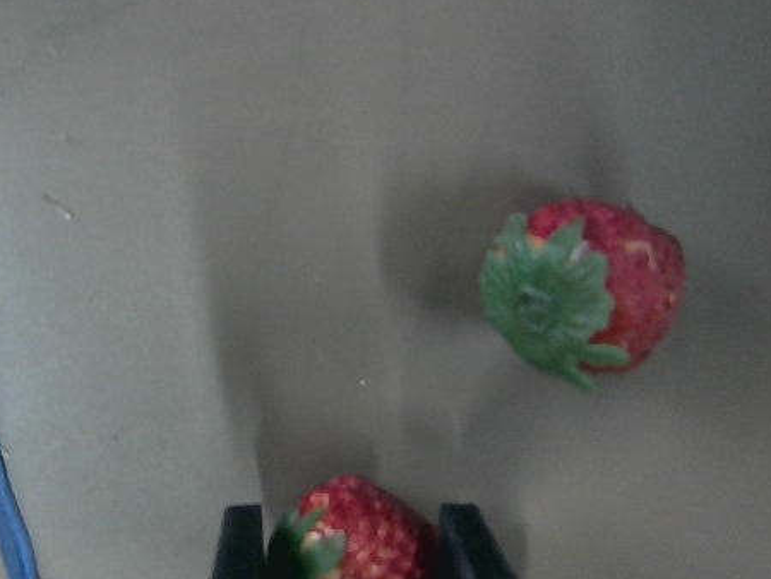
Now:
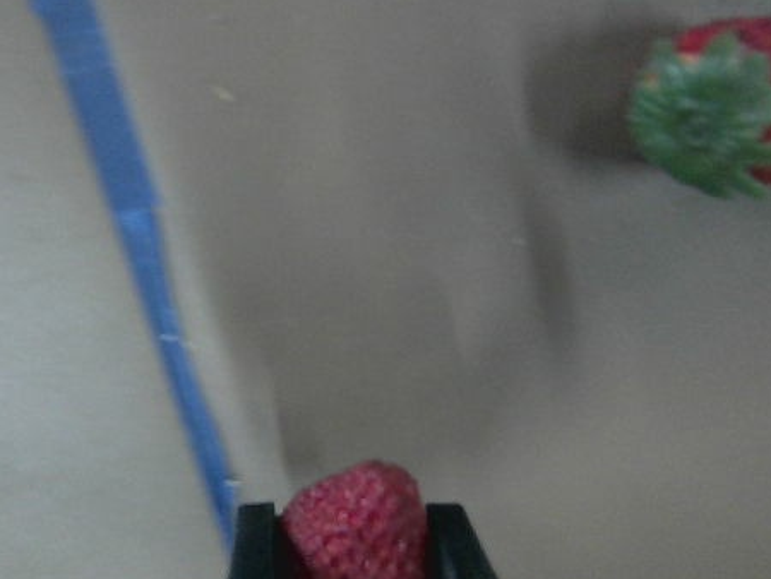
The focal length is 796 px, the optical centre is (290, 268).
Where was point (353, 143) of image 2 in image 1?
[198, 273]
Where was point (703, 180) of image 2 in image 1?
[539, 364]
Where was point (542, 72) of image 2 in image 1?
[400, 222]
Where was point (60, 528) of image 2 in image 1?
out of view
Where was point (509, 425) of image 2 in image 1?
hidden
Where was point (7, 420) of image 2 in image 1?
out of view
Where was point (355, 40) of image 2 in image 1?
[206, 172]
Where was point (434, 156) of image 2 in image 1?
[282, 294]
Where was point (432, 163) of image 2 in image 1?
[280, 301]
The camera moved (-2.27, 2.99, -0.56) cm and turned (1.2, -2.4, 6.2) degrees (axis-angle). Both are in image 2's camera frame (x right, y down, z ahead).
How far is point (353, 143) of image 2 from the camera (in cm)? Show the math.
Match in image 1: (198, 273)
Lens distortion: small
Corrected for the turn = (198, 273) rotated by (-1.2, 2.4, -6.2) degrees = (234, 298)
Parallax in y = 298 - 143 = 155 px
Pixels from centre = 298 - 268 = 30 px
Depth = (focal length * move down - pixels from centre * move ahead) / parallax = (796 * 2.99 - 30 * (-0.56)) / 155 = (2380.04 - (-16.8)) / 155 = 2396.84 / 155 = 15.5 cm
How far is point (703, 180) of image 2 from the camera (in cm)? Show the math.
Match in image 1: (539, 364)
Lens distortion: small
Corrected for the turn = (539, 364) rotated by (-1.2, 2.4, -6.2) degrees = (587, 353)
Parallax in y = 353 - 180 = 173 px
Pixels from centre = 353 - 268 = 85 px
Depth = (focal length * move down - pixels from centre * move ahead) / parallax = (796 * 2.99 - 85 * (-0.56)) / 173 = (2380.04 - (-47.6)) / 173 = 2427.64 / 173 = 14.0 cm
